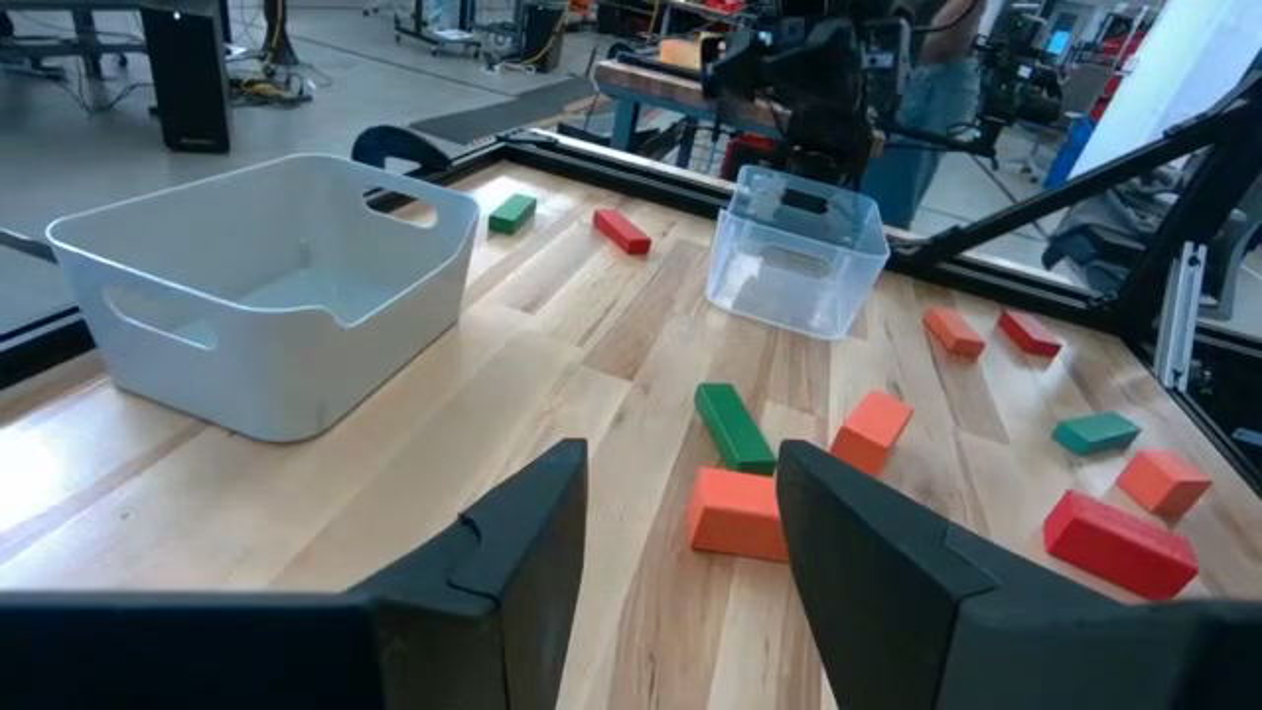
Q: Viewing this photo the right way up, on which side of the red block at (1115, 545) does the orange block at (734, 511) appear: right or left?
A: left
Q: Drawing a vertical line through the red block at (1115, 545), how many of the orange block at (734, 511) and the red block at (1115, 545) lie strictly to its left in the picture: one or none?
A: one
